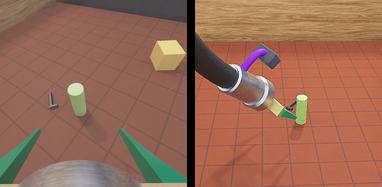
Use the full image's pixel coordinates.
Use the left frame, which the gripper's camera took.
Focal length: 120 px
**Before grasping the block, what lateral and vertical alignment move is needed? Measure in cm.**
17.9 cm to the right, 9.8 cm up.

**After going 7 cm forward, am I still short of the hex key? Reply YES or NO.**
YES.

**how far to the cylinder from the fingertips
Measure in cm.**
5.8 cm.

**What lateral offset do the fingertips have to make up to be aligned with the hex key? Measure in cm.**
6.1 cm to the left.

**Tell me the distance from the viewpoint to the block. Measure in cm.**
24.4 cm.

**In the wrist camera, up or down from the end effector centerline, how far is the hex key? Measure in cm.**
0.3 cm up.

